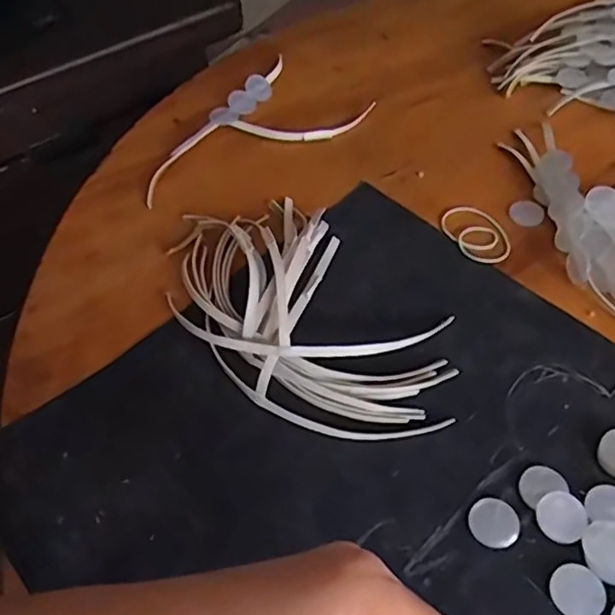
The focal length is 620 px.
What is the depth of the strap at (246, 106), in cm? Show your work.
Edge pixels: (146, 192), (376, 104)
True size ≈ 21.9 cm
Size in the image = √((376 - 146)² + (192 - 104)²) = 246 px
Depth = focal length · true size / size in the image = 620 · 21.9 / 246 = 55.2 cm
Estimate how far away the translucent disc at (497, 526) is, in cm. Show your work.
Edge pixels: (468, 523), (520, 523)
True size ≈ 2.7 cm
Size in the image = 520 - 468 = 52 px
Depth = focal length · true size / size in the image = 620 · 2.7 / 52 = 32.2 cm
